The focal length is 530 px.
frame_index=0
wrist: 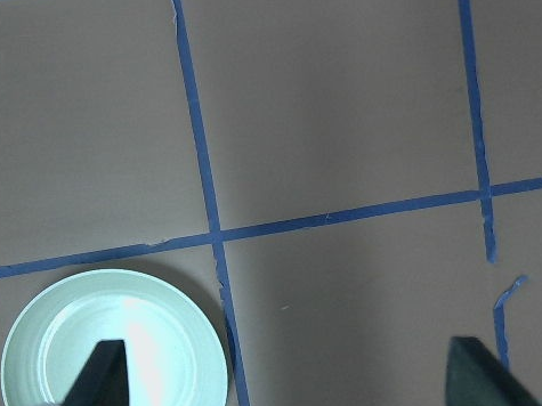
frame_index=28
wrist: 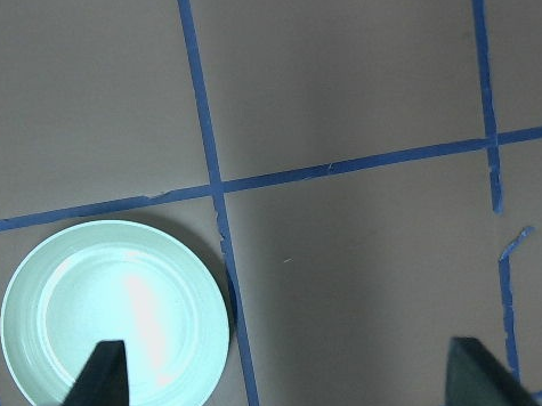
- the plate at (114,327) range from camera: 470 millimetres
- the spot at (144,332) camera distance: 471 millimetres
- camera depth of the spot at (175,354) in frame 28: 474 millimetres
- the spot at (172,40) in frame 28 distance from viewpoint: 447 millimetres
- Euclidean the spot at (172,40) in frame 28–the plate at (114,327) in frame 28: 255 millimetres
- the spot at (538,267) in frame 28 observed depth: 480 millimetres
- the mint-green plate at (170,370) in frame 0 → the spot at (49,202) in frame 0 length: 184 millimetres
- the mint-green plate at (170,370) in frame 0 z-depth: 473 millimetres
